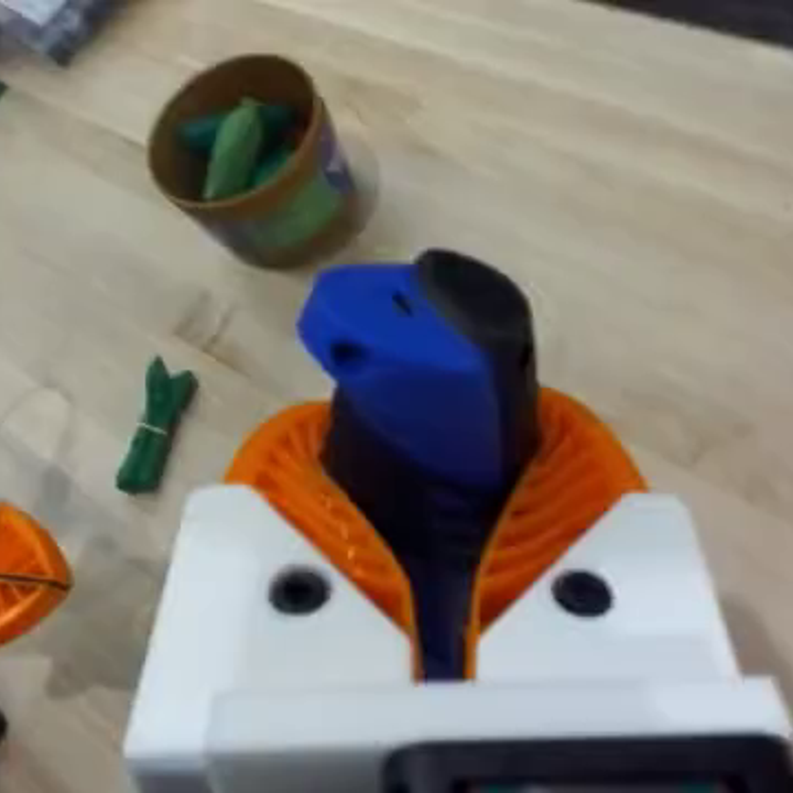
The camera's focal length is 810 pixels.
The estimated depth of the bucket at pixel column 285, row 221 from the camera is 23.4 inches.
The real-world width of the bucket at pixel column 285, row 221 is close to 5.4 inches.
